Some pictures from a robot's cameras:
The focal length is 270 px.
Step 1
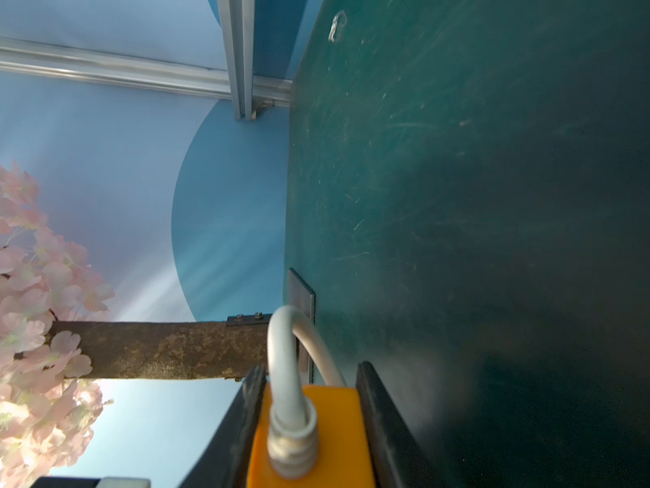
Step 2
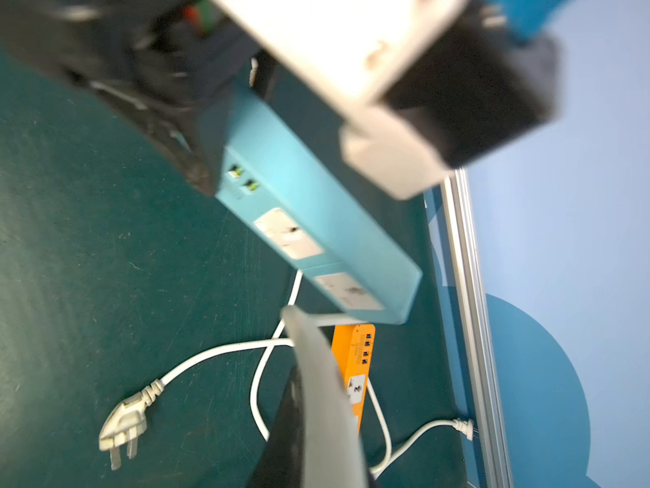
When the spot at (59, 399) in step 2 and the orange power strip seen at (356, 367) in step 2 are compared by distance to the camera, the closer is the spot at (59, 399) in step 2.
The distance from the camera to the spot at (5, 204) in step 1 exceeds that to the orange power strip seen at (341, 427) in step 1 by 0.20 meters.
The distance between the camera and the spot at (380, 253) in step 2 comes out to 0.15 meters.
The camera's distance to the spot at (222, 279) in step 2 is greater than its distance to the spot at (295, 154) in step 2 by 0.18 meters.
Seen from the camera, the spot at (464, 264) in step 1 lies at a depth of 0.09 meters.
